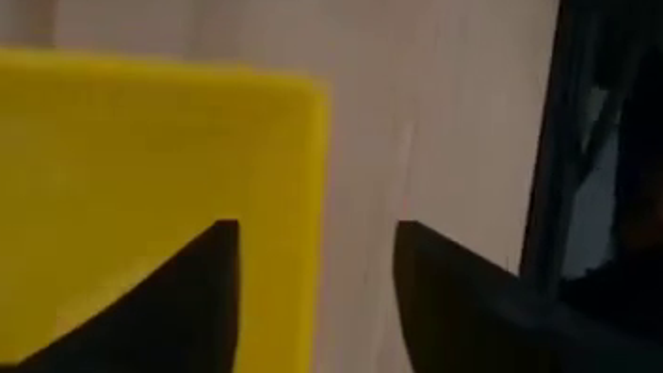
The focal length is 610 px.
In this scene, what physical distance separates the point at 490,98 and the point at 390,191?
2.28 inches

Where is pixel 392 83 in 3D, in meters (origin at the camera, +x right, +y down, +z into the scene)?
(0.024, -0.041, 0.245)

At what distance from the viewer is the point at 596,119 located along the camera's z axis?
26.8 centimetres

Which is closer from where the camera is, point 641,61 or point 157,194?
point 157,194

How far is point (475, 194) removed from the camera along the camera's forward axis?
0.263 m

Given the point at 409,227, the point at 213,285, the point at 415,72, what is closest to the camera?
the point at 213,285

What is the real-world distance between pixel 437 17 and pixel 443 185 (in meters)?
0.068

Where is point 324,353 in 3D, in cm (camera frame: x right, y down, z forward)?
(-0.3, 6.6, 24.8)

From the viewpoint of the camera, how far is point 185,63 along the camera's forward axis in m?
0.217

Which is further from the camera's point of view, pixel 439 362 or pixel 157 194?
pixel 157 194

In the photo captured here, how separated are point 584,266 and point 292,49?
15.7 centimetres

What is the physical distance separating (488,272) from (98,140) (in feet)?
0.462

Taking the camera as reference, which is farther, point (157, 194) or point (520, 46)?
point (520, 46)

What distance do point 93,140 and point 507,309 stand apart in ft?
0.494

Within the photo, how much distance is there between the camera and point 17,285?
18.7 cm

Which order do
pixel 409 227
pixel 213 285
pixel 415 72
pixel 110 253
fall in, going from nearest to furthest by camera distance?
pixel 213 285, pixel 409 227, pixel 110 253, pixel 415 72

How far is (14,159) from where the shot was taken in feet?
0.595

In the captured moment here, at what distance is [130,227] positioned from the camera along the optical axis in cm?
19.4

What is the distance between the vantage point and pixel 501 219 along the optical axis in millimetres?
268

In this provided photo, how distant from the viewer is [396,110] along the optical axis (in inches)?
9.71

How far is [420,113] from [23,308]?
0.163 metres

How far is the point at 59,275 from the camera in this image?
0.623 ft

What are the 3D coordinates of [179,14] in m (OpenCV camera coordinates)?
(-0.055, -0.063, 0.214)
